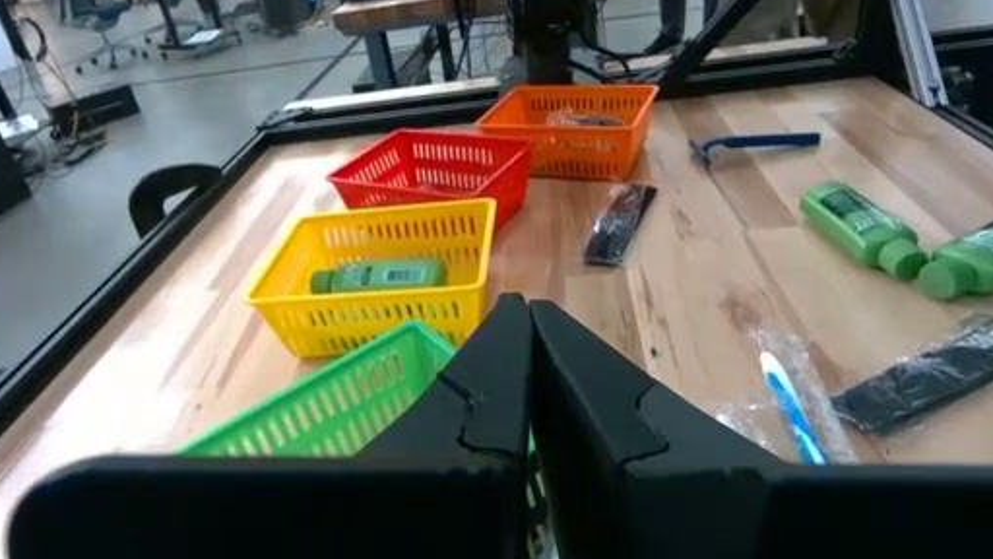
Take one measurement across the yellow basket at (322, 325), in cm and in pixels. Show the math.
Actual size ≈ 18.7 cm
Edges: (254, 290), (485, 270)
Size in pixels = √((485 − 254)² + (290 − 270)²) = 232 px
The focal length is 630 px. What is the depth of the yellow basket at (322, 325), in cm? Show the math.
Distance = focal length × actual size ÷ size in pixels = 630 × 18.7 ÷ 232 = 50.8 cm
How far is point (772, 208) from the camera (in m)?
0.575
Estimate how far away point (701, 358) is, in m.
0.419
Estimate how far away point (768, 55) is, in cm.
89.0
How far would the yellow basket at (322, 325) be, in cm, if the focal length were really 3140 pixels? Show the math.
Distance = focal length × actual size ÷ size in pixels = 3140 × 18.7 ÷ 232 = 253.1 cm
